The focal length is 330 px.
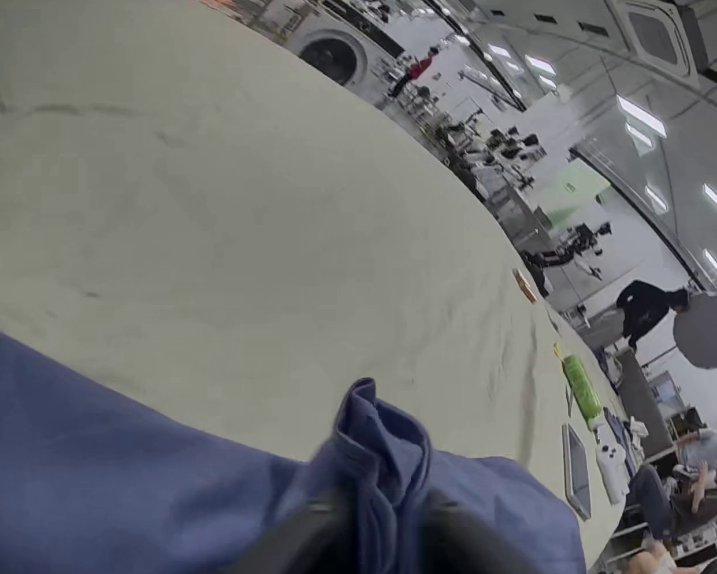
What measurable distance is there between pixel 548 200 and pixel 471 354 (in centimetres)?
583.6

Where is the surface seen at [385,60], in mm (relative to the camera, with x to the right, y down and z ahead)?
(120, -1383, 1711)

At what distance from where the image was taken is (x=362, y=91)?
1.85 metres

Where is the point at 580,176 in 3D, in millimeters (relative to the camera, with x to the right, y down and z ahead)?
(3751, -2101, 4691)

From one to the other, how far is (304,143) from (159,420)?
1.189 ft

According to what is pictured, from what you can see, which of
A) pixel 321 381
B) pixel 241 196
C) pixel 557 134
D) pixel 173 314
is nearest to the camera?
pixel 173 314

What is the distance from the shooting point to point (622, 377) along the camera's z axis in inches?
97.07

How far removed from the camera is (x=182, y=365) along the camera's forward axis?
5.40 inches

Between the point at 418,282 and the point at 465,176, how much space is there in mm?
4907

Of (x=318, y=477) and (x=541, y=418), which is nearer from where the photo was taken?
(x=318, y=477)

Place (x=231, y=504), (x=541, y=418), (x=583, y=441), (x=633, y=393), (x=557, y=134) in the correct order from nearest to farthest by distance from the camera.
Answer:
(x=231, y=504), (x=541, y=418), (x=583, y=441), (x=633, y=393), (x=557, y=134)

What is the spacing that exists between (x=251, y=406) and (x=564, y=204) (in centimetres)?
587.3

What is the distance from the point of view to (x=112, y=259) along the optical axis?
0.14 metres

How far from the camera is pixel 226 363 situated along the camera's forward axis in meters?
0.15

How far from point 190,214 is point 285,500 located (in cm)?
17.8

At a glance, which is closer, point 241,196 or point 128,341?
point 128,341

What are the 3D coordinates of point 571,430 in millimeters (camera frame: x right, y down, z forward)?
(334, 217, 405)

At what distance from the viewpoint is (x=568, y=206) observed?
4601mm

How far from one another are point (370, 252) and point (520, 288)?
0.61 metres

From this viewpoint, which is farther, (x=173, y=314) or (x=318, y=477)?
(x=173, y=314)

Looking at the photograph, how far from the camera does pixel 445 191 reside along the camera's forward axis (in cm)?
81.6

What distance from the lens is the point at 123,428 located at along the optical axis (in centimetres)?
10.1

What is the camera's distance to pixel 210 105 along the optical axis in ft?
0.97
